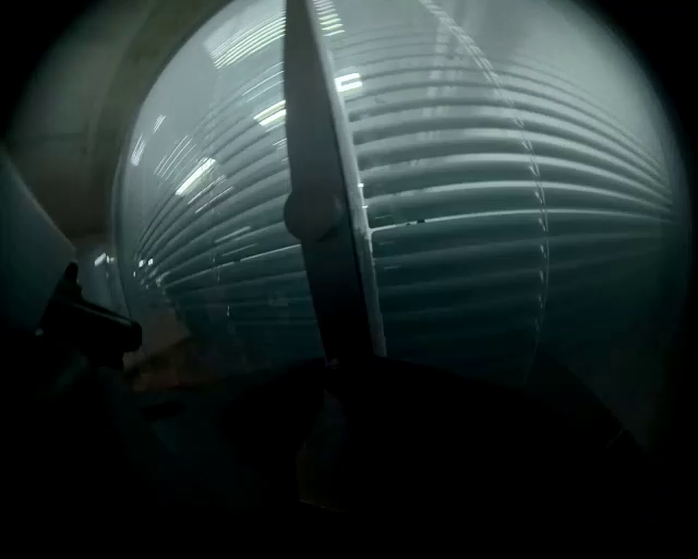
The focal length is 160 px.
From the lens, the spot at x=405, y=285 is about 12.7 centimetres away.
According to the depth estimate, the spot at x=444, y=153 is 9.7 centimetres from the camera.
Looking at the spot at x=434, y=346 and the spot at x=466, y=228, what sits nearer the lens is the spot at x=466, y=228.
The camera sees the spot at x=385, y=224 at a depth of 12.2 centimetres.
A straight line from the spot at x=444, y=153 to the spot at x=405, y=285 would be 10.9 centimetres long.
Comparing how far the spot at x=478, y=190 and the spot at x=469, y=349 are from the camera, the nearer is the spot at x=478, y=190.
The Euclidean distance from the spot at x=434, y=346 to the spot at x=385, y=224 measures 11.3 centimetres.
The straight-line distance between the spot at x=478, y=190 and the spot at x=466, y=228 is 3.2 centimetres.
